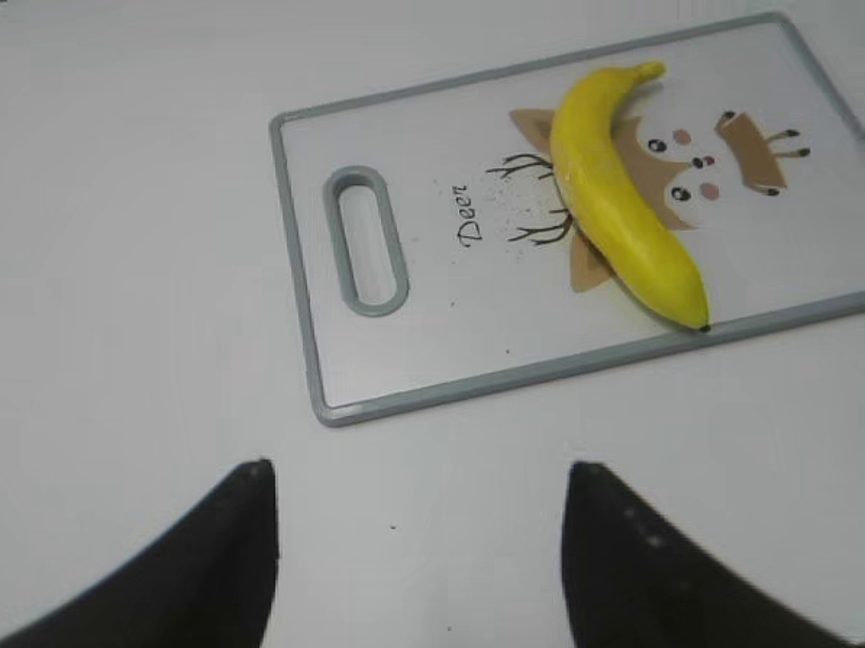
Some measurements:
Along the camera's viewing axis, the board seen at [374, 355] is 0.402 meters out.
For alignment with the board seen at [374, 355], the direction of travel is left.
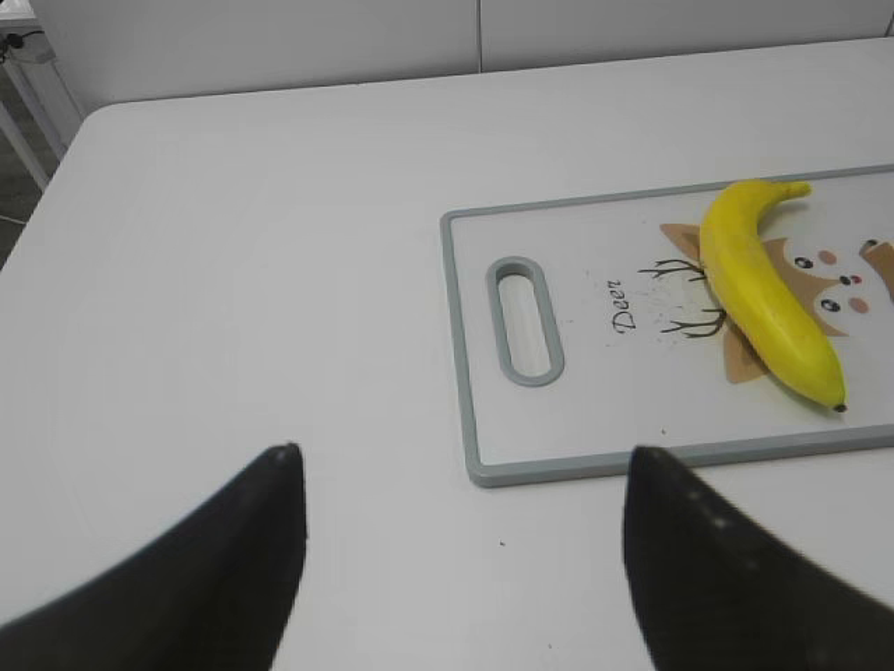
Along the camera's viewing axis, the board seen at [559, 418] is 0.400 meters out.
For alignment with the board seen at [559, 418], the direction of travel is right.
